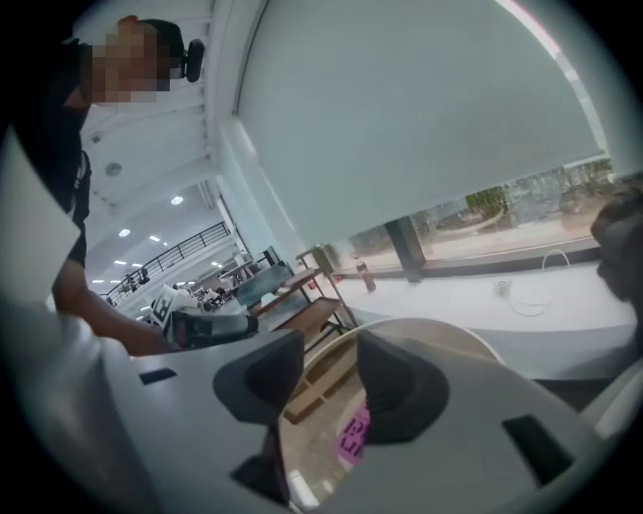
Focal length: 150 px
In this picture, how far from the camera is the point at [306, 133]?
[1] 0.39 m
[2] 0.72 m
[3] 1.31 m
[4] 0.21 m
[2] 0.72 m
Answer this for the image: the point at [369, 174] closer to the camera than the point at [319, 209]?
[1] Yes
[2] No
[1] Yes
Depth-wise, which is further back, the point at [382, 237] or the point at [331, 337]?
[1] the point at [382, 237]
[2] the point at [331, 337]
[2] the point at [331, 337]
